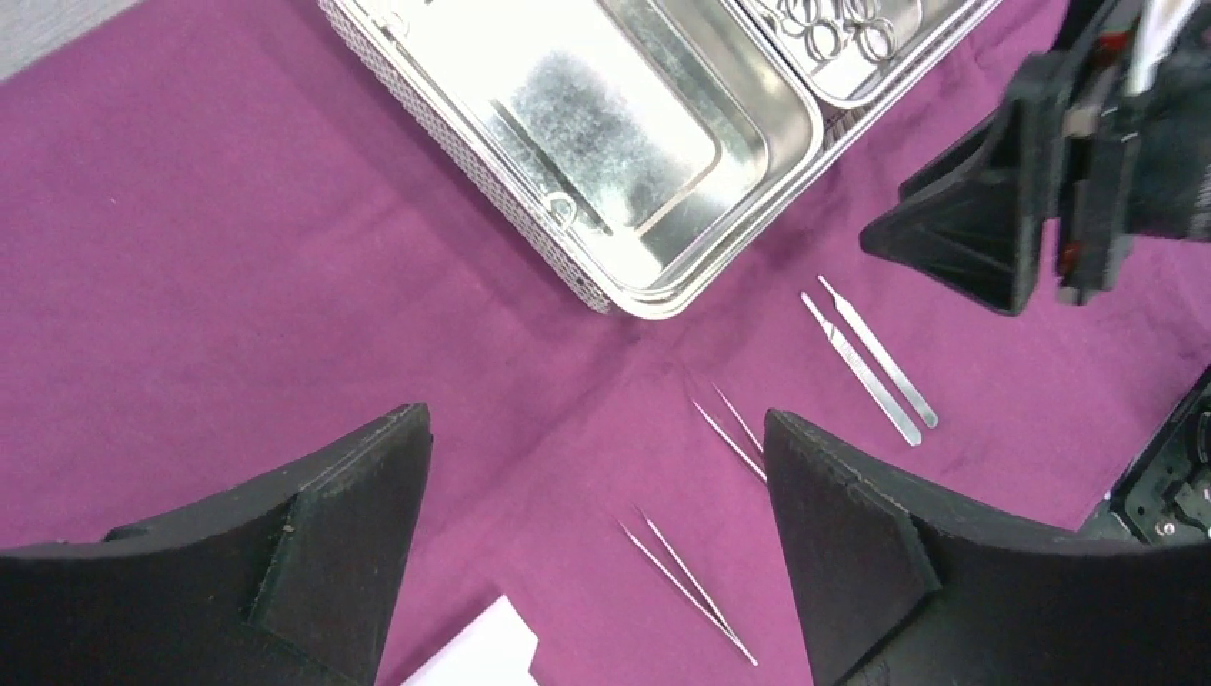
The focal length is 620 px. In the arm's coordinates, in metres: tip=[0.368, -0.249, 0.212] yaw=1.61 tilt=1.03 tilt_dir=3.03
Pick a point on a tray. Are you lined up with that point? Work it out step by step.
Tray: pixel (633, 127)
Going straight down, the gripper lands at: (518, 427)
Offset right in the picture ≈ 0.063 m
Offset up in the picture ≈ 0.172 m
Picture right, in the arm's axes = (cos(yaw), sin(yaw)) = (cos(1.61), sin(1.61)) = (-0.039, 0.999)
Picture up, in the arm's axes = (-sin(yaw), cos(yaw)) = (-0.999, -0.039)
Move = offset right × picture right + offset up × picture up = 0.063 × (-0.039, 0.999) + 0.172 × (-0.999, -0.039) = (-0.174, 0.056) m
New position = tip + move = (0.368, -0.249) + (-0.174, 0.056) = (0.194, -0.193) m
Length of the move = √((-0.174)² + 0.056²) = 0.183 m
Lined up (within 0.02 m)? 0.183 ≥ 0.02, so no
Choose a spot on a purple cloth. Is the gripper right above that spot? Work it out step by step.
Purple cloth: pixel (270, 282)
Going straight down, the gripper lands at: (518, 427)
Offset right in the picture ≈ -0.126 m
Offset up in the picture ≈ 0.072 m
Picture right, in the arm's axes = (cos(yaw), sin(yaw)) = (cos(1.61), sin(1.61)) = (-0.039, 0.999)
Picture up, in the arm's axes = (-sin(yaw), cos(yaw)) = (-0.999, -0.039)
Move = offset right × picture right + offset up × picture up = -0.126 × (-0.039, 0.999) + 0.072 × (-0.999, -0.039) = (-0.067, -0.129) m
New position = tip + move = (0.368, -0.249) + (-0.067, -0.129) = (0.301, -0.378) m
Length of the move = √((-0.067)² + (-0.129)²) = 0.145 m
Lined up (within 0.02 m)? 0.145 ≥ 0.02, so no
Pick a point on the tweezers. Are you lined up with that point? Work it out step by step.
Tweezers: pixel (700, 599)
Going straight down, the gripper lands at: (518, 427)
Offset right in the picture ≈ 0.105 m
Offset up in the picture ≈ -0.098 m
Picture right, in the arm's axes = (cos(yaw), sin(yaw)) = (cos(1.61), sin(1.61)) = (-0.039, 0.999)
Picture up, in the arm's axes = (-sin(yaw), cos(yaw)) = (-0.999, -0.039)
Move = offset right × picture right + offset up × picture up = 0.105 × (-0.039, 0.999) + (-0.098) × (-0.999, -0.039) = (0.094, 0.109) m
New position = tip + move = (0.368, -0.249) + (0.094, 0.109) = (0.462, -0.140) m
Length of the move = √(0.094² + 0.109²) = 0.144 m
Lined up (within 0.02 m)? 0.144 ≥ 0.02, so no
